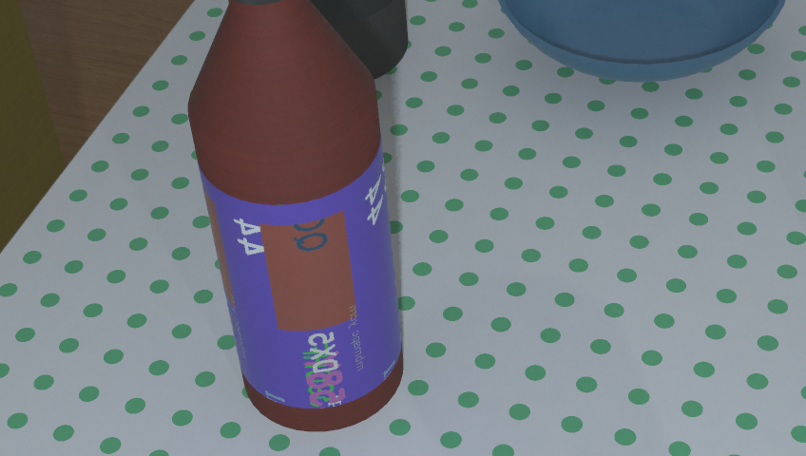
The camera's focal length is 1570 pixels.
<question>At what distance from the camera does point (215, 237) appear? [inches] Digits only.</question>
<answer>23.6</answer>
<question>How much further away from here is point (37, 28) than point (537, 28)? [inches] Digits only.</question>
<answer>48.0</answer>
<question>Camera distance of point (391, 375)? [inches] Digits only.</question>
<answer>25.6</answer>
